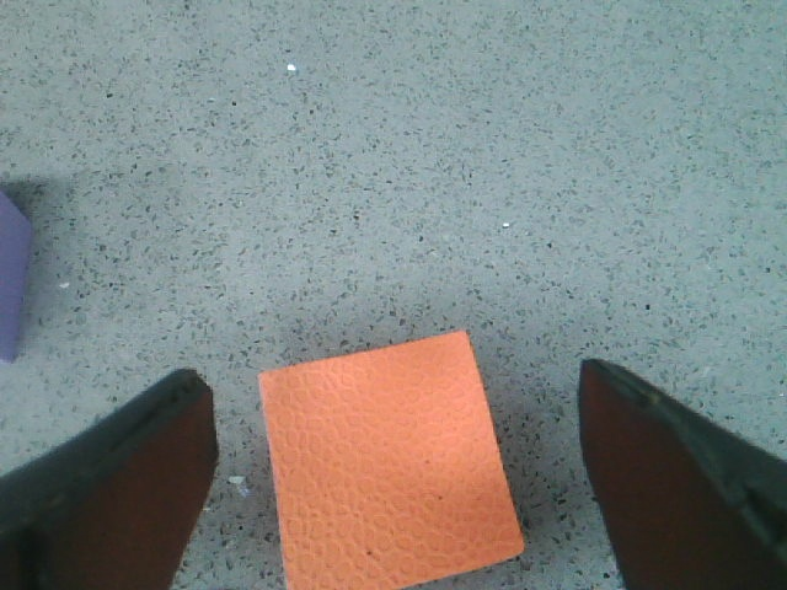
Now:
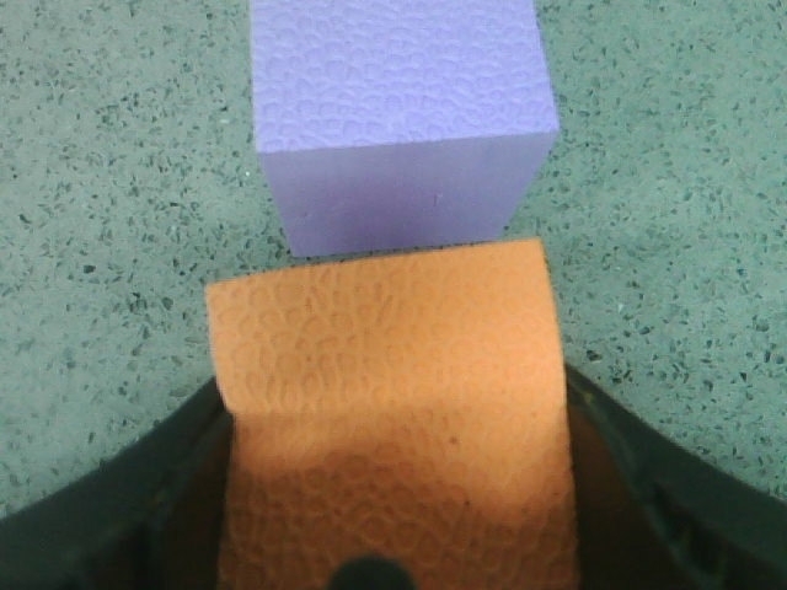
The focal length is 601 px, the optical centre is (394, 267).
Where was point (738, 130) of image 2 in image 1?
[240, 271]
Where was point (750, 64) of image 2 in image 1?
[266, 217]
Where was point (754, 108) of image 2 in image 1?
[258, 252]
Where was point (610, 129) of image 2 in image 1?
[136, 271]
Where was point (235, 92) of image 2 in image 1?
out of view
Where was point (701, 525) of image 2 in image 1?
on the gripper
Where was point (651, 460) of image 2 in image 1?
on the gripper
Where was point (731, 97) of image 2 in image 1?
[242, 244]
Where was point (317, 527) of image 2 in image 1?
out of view
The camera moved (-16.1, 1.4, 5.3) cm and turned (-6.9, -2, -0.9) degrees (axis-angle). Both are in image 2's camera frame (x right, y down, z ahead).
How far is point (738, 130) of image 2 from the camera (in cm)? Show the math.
Match in image 1: (240, 271)
Lens distortion: small
With the camera's turn undone = (240, 271) rotated by (6.9, 2, 0.9) degrees = (262, 196)
Disparity in x = 262 - 738 = -476 px
Pixels from centre = 262 - 394 = -132 px
Depth = (focal length × move right - pixels from centre × move ahead) / disparity = (601 × (-16.1) - (-132) × 5.3) / (-476) = (-9676.1 - (-699.6)) / (-476) = -8976.5 / (-476) = 18.9 cm
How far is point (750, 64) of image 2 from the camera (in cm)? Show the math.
Match in image 1: (266, 217)
Lens distortion: small
With the camera's turn undone = (266, 217) rotated by (6.9, 2, 0.9) degrees = (287, 142)
Disparity in x = 287 - 750 = -463 px
Pixels from centre = 287 - 394 = -107 px
Depth = (focal length × move right - pixels from centre × move ahead) / disparity = (601 × (-16.1) - (-107) × 5.3) / (-463) = (-9676.1 - (-567.1)) / (-463) = -9109 / (-463) = 19.7 cm
